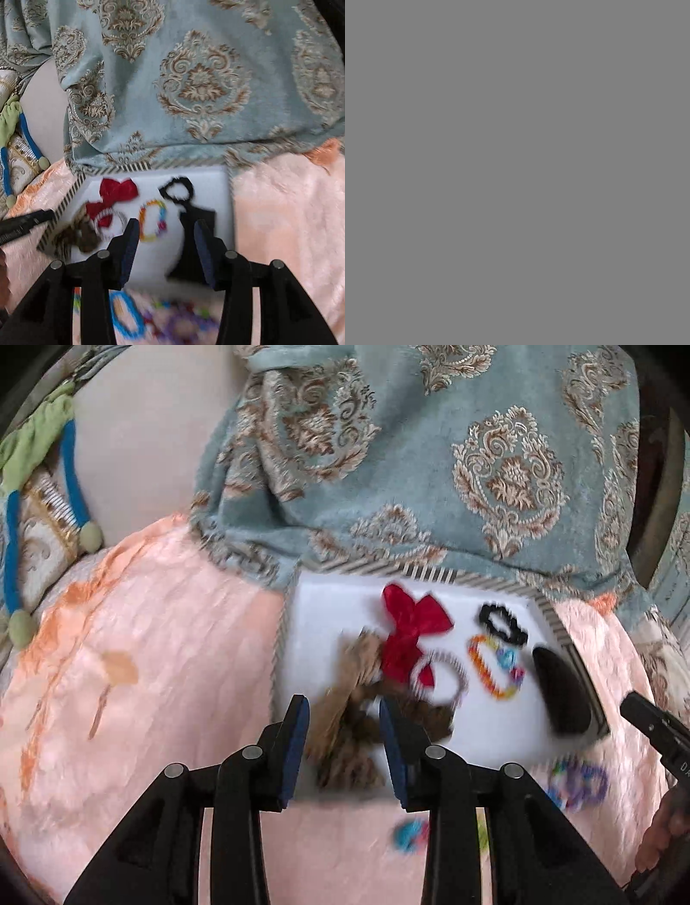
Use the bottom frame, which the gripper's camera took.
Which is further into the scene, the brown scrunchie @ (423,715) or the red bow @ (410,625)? the red bow
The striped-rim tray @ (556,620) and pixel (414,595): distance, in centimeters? 19.8 cm
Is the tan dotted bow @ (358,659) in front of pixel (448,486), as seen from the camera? yes
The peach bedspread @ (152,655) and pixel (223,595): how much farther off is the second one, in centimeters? 6.0 cm
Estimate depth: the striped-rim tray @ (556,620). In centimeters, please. 26.3 cm
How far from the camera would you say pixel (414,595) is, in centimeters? 29.4 cm
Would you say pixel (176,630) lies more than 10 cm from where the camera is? yes
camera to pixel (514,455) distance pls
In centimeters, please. 26.9 cm
